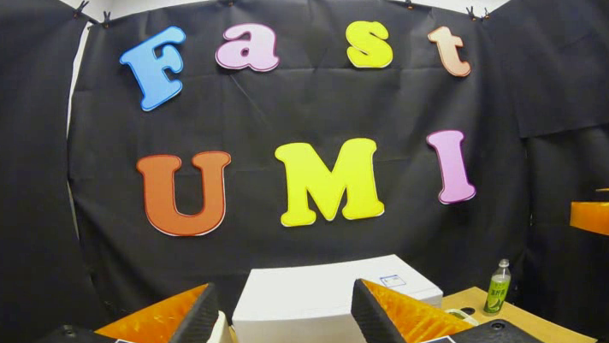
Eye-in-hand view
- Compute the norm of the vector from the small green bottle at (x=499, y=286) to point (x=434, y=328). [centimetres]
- 74.7 centimetres
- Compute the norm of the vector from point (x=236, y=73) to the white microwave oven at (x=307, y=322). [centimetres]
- 84.6 centimetres
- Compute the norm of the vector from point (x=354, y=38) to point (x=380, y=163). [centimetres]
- 56.3 centimetres
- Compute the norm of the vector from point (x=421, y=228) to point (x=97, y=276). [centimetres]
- 117.1 centimetres
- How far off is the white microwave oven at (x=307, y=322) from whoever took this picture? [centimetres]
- 40.9 centimetres
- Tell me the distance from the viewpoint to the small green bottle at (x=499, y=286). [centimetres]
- 55.4 centimetres
